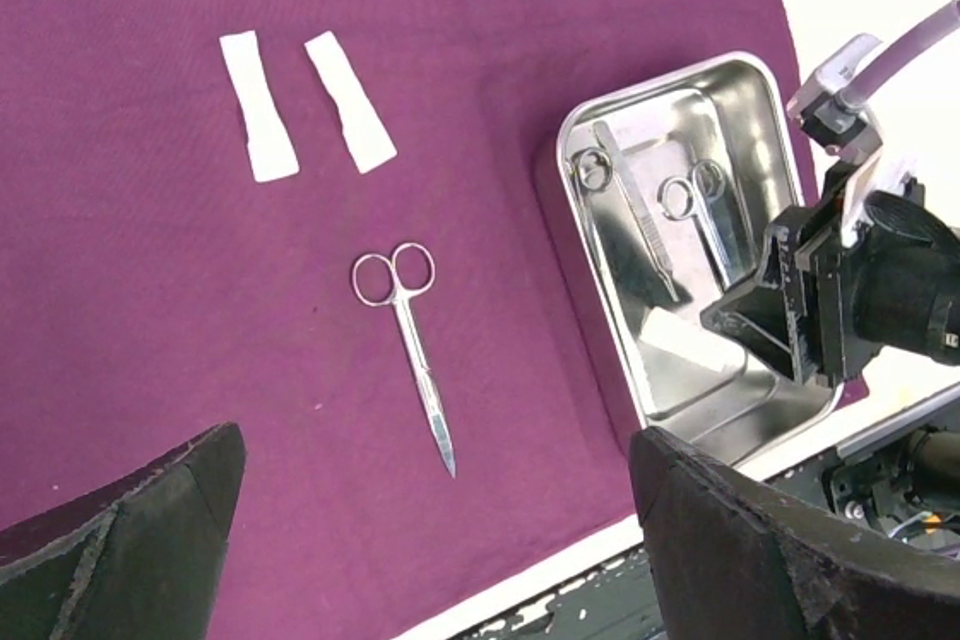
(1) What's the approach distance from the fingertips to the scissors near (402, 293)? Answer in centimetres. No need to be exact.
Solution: Something like 19 centimeters.
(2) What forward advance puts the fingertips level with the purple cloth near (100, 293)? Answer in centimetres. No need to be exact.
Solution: That'd be 15 centimeters.
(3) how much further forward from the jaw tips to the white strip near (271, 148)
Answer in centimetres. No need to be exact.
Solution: Still 23 centimeters.
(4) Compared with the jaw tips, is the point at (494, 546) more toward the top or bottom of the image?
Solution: The point at (494, 546) is closer to the bottom edge than the jaw tips.
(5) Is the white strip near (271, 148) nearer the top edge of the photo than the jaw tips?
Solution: Yes.
